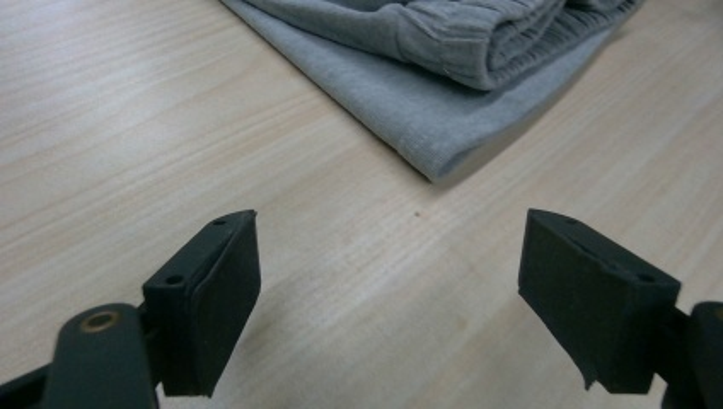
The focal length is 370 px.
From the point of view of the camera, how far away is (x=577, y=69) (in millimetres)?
193

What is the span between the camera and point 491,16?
0.155m

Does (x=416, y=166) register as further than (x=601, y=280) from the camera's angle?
Yes

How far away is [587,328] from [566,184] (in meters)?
0.095

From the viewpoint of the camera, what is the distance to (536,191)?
0.150 m

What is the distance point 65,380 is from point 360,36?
0.558 feet

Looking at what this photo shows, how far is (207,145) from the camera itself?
0.149 meters

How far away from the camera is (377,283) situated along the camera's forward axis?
123mm

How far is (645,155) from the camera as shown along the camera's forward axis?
165 millimetres

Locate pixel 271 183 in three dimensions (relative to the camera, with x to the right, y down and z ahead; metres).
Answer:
(-0.034, -0.008, 0.141)

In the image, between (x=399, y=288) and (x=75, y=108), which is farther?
(x=75, y=108)

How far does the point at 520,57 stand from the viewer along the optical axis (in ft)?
0.602

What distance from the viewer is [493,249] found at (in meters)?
0.133

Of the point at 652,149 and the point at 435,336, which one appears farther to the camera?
the point at 652,149

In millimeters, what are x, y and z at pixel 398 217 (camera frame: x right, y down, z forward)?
(14, 5, 138)

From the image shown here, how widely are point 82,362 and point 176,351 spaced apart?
0.60 inches

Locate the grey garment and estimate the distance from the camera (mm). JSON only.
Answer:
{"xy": [444, 77], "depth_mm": 178}

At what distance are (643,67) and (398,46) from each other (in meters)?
0.143
